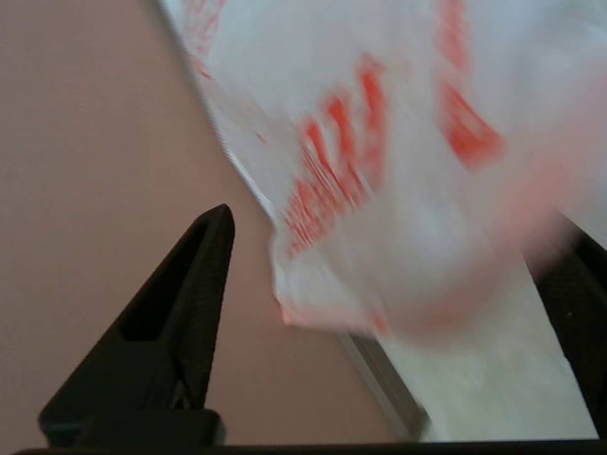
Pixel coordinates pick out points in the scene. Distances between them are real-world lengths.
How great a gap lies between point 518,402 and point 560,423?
0.129 ft

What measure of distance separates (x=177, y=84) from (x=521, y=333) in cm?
37.8

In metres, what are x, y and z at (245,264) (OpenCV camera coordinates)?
(-0.046, 0.030, 0.344)

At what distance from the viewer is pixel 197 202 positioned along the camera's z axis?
1.108ft

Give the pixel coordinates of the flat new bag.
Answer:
(375, 127)

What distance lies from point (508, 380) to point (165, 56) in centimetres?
42.7

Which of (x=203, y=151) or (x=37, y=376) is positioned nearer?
(x=37, y=376)

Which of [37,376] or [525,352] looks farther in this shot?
[525,352]

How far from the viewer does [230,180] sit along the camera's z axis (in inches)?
14.59

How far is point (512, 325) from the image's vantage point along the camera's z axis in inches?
13.82

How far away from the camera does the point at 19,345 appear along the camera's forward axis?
0.711ft

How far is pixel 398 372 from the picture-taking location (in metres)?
0.408

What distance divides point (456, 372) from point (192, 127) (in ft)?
1.082

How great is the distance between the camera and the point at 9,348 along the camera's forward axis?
214 mm

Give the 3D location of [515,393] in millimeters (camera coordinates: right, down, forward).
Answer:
(191, 150, 356)

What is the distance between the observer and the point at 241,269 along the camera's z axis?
340mm

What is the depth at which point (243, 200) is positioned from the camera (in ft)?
1.212
